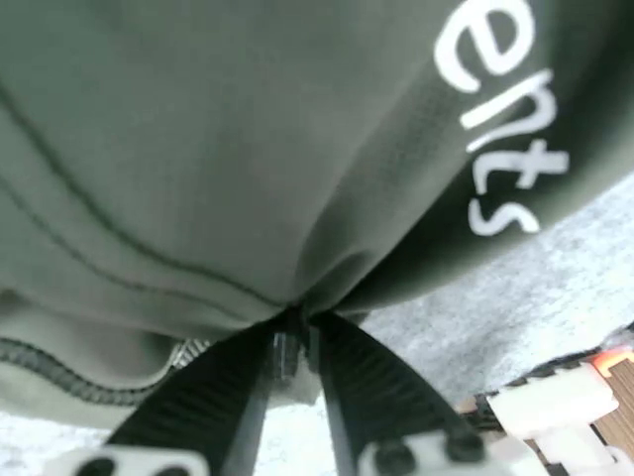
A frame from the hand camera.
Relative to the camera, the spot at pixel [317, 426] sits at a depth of 6.8 in.
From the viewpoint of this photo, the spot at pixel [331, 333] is 4.4 in away.
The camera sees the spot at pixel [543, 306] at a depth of 6.3 in.
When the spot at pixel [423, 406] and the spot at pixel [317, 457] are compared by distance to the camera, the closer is the spot at pixel [423, 406].
